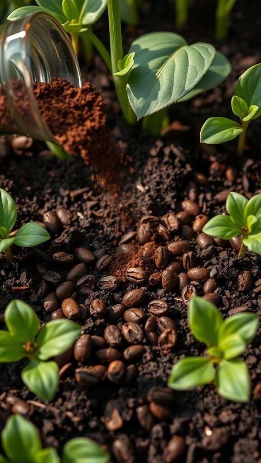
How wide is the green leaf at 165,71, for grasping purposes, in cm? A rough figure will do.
I'd put it at 4 cm.
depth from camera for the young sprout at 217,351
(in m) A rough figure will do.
Looks like 0.32 m.
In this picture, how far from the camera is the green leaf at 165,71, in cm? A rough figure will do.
Looks like 39 cm.
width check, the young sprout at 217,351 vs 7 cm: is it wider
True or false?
False.
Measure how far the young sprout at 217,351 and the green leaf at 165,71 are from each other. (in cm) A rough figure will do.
approx 17 cm
